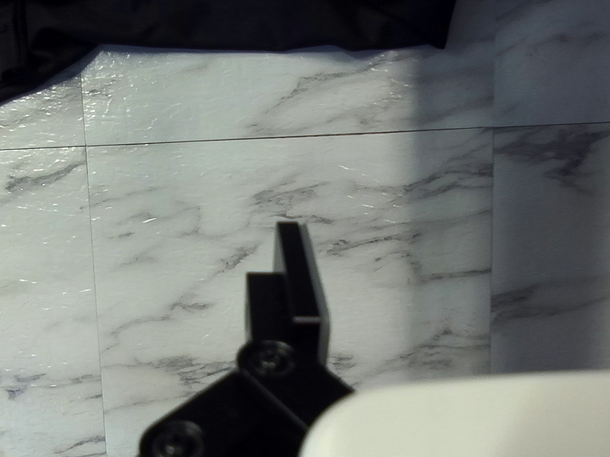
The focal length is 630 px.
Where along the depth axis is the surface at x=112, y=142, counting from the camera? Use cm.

47.4cm

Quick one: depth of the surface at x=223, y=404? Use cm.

9.9cm

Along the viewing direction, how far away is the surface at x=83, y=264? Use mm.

486mm

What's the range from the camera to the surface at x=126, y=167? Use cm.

47.6cm

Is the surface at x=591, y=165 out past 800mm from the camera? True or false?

false

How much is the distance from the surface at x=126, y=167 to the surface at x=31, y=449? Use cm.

25.6cm

